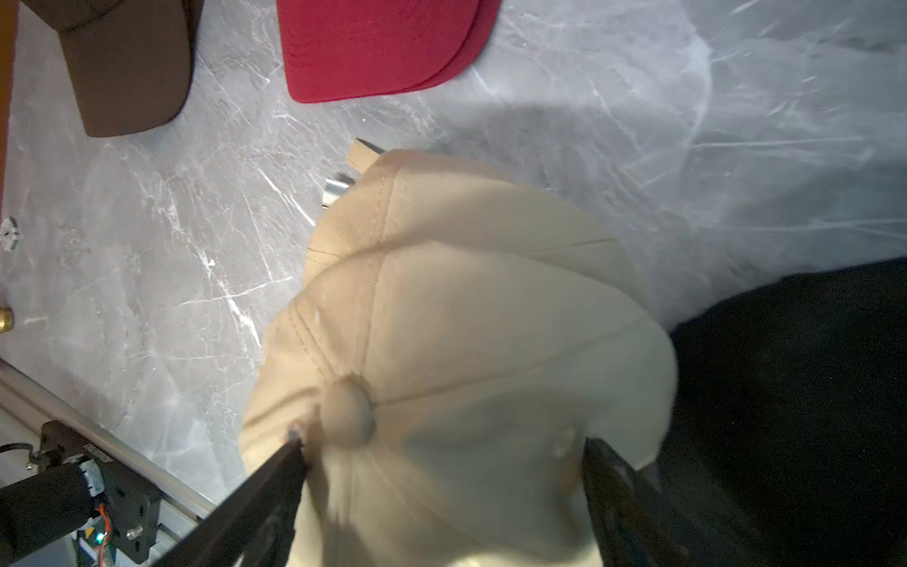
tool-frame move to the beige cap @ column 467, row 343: 0.6 cm to the right, 3.3 cm up and 0.9 cm forward.
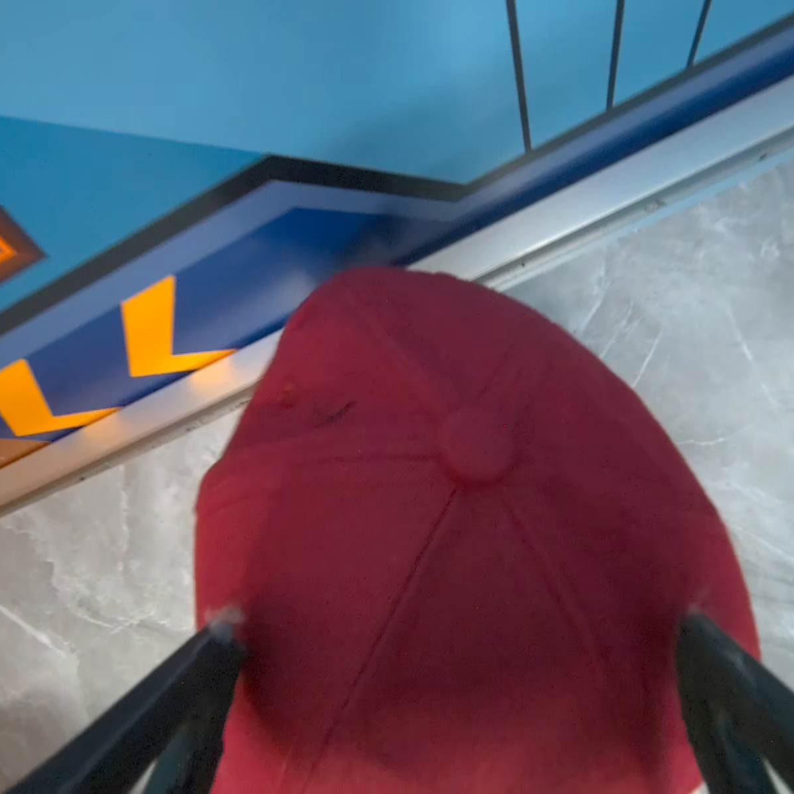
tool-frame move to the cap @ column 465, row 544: 0.1 cm to the right, 1.9 cm up and 0.7 cm forward.
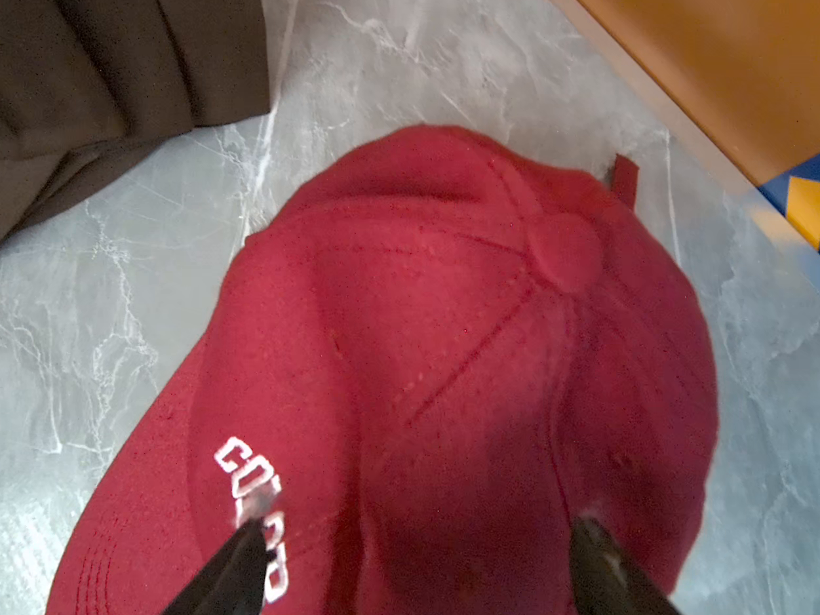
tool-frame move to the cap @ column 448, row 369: 0.5 cm to the right, 3.4 cm up and 1.2 cm forward.
